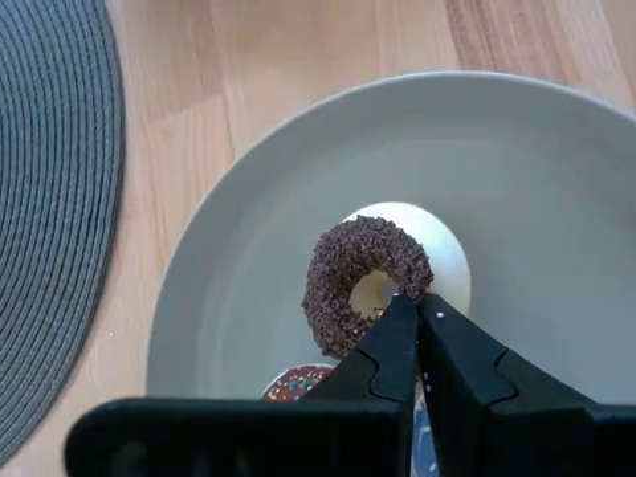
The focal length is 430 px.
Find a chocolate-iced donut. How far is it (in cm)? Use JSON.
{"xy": [365, 245], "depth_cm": 12.6}
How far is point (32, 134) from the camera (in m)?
0.212
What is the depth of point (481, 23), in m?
0.156
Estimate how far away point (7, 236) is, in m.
0.212
